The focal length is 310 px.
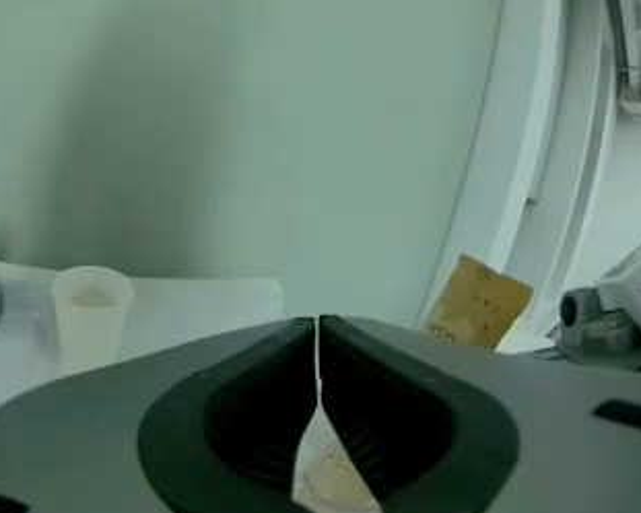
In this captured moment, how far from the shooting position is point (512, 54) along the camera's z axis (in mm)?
765

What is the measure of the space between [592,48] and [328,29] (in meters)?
1.83

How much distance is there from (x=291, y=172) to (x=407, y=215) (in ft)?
1.29

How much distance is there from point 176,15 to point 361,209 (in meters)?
0.53

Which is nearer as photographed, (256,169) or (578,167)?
(256,169)

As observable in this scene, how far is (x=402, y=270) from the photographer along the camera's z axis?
899mm

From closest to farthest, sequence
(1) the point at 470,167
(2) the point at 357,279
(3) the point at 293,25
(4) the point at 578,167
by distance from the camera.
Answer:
(3) the point at 293,25 < (2) the point at 357,279 < (1) the point at 470,167 < (4) the point at 578,167

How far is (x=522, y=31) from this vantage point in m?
0.73

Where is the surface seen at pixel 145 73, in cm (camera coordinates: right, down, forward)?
(-24.7, -24.1, 34.3)

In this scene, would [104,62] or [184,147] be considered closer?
[104,62]

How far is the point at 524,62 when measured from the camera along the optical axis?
74.6 centimetres

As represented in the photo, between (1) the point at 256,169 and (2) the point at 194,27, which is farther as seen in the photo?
(1) the point at 256,169

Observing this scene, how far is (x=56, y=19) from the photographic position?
0.800 feet

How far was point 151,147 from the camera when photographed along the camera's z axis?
39.4 cm

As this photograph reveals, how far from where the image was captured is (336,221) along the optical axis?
2.190ft

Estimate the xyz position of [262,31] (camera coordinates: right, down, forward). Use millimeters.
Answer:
(-96, -356, 407)

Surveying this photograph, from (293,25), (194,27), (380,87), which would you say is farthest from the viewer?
(380,87)

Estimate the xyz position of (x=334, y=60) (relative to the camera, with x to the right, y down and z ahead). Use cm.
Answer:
(2.8, -36.6, 50.6)

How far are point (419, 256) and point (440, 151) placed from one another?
319 mm

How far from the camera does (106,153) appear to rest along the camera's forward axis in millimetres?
361

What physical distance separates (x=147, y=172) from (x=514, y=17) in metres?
1.17

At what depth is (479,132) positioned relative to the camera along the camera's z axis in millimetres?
879

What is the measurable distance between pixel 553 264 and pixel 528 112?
107.6 centimetres
